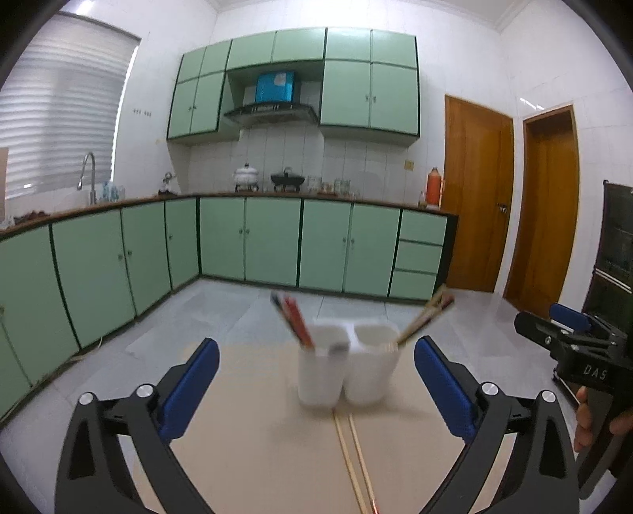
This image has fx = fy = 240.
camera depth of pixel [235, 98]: 184 centimetres
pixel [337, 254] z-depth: 182 centimetres
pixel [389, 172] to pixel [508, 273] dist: 168 centimetres
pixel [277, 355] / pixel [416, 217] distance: 153 centimetres
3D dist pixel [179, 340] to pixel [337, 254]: 124 centimetres
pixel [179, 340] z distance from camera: 118 centimetres
